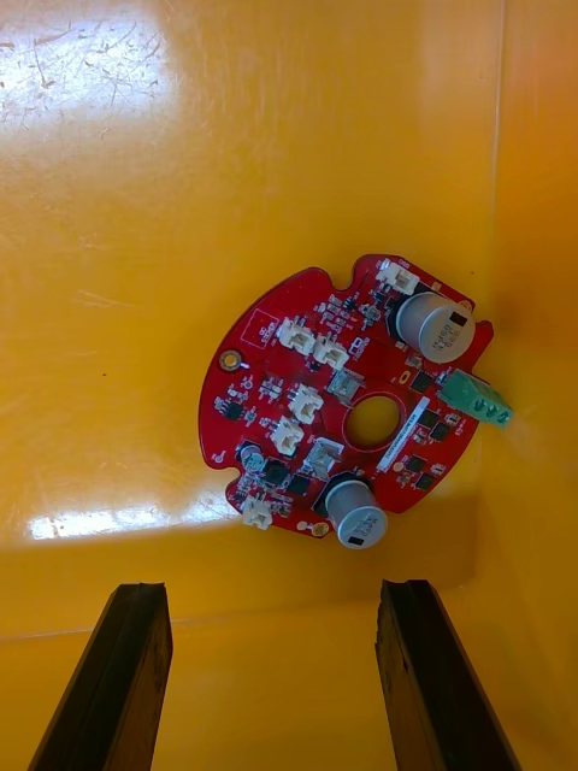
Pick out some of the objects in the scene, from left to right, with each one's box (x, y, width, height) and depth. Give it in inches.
1. yellow plastic bin: [0, 0, 578, 771], 5.0 in
2. red circuit board: [199, 255, 294, 281], 5.2 in

